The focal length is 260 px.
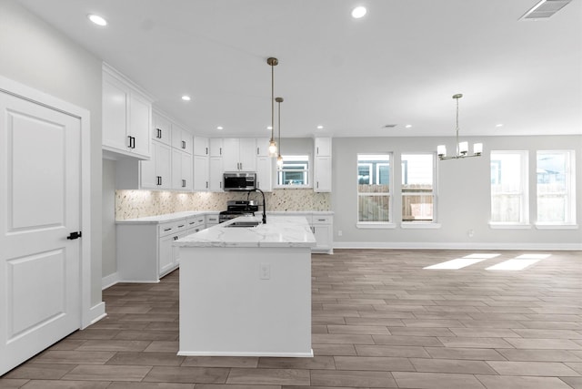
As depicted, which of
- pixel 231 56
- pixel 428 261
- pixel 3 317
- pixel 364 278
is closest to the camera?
pixel 3 317

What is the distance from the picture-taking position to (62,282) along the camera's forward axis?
2256 mm

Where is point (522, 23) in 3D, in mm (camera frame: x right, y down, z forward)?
(1888, -1394, 2135)

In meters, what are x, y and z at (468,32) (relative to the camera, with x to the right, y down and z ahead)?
(1.52, -1.39, 2.24)

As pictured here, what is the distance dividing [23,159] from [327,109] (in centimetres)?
364

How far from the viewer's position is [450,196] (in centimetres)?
614

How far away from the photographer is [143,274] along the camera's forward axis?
3775 millimetres

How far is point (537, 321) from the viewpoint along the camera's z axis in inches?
104

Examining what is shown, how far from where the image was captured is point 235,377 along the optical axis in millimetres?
1805

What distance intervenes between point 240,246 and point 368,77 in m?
2.47

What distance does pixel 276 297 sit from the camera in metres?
2.03

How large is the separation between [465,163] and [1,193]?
7.49 meters

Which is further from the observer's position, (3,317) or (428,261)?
(428,261)

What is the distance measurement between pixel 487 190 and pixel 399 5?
19.0ft

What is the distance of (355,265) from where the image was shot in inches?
185

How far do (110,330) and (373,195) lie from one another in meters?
5.49

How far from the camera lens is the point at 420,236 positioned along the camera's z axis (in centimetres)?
612

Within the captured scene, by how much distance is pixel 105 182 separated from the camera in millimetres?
3537

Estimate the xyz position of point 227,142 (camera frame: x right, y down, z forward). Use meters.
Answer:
(-1.46, -1.20, 6.06)

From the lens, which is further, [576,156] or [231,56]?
[576,156]

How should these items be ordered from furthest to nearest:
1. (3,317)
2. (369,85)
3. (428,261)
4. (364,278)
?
(428,261), (364,278), (369,85), (3,317)

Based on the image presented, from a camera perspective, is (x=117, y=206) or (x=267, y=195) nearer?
(x=117, y=206)

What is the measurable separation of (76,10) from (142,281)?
3.23m
